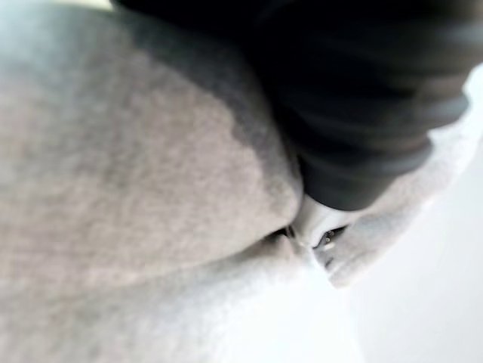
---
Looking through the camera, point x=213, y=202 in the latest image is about 65 millimetres away.
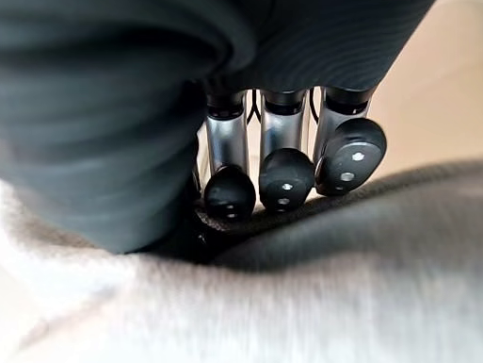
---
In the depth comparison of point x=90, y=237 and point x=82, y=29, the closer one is point x=82, y=29.
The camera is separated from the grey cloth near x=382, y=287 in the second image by 66 millimetres.
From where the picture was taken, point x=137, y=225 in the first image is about 58 millimetres away.
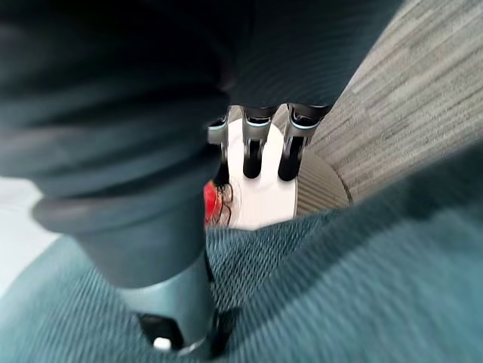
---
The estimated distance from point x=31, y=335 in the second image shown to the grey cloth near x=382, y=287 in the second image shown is 101 millimetres.
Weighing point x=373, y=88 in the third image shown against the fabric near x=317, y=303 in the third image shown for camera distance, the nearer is the fabric near x=317, y=303 in the third image shown.
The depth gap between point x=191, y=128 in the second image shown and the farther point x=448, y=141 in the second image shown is 357 millimetres.
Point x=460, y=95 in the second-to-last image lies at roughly 430 millimetres from the camera.
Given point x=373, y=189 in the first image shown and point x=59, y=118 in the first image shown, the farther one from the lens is point x=373, y=189 in the first image shown.
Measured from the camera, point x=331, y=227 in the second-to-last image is 85 millimetres away.
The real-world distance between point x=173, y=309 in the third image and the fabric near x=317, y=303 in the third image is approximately 47 millimetres.
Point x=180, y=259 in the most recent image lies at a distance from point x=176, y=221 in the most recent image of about 12 millimetres.
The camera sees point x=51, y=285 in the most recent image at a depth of 127 millimetres.
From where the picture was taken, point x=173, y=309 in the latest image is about 70 millimetres away.
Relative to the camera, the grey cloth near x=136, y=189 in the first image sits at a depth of 55 millimetres.
